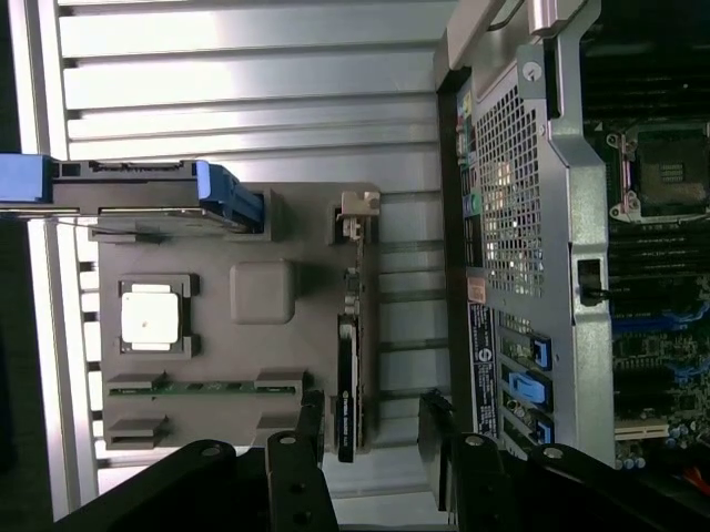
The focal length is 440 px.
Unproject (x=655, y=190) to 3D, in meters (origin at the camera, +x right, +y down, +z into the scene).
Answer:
(0.233, -0.063, 0.335)

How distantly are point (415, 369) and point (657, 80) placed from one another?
29.2cm

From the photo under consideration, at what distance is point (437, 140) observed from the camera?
34.9 centimetres

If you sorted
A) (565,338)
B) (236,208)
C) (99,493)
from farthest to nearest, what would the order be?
(99,493)
(236,208)
(565,338)

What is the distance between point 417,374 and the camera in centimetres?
35.5

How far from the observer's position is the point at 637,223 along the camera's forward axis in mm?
334

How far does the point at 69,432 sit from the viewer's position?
34.8 cm

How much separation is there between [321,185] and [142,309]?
0.539ft

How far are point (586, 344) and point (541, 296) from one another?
35 millimetres

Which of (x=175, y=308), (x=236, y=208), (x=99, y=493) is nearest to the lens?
(x=236, y=208)

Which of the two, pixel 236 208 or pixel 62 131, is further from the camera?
pixel 62 131

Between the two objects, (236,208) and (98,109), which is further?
(98,109)

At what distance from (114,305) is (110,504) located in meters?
0.296

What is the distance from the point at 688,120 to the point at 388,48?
9.40 inches

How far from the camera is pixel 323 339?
1.138 ft

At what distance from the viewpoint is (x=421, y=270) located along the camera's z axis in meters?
0.353

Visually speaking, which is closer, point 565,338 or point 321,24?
point 565,338

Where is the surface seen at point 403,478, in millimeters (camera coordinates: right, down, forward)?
(40, 170, 356)

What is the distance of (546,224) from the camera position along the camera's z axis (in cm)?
20.4

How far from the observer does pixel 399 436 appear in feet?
1.166

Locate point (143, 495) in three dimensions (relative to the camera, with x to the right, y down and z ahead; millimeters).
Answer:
(-39, 42, 80)

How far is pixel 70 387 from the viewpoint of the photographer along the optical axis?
0.348 metres

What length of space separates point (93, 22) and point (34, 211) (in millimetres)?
236
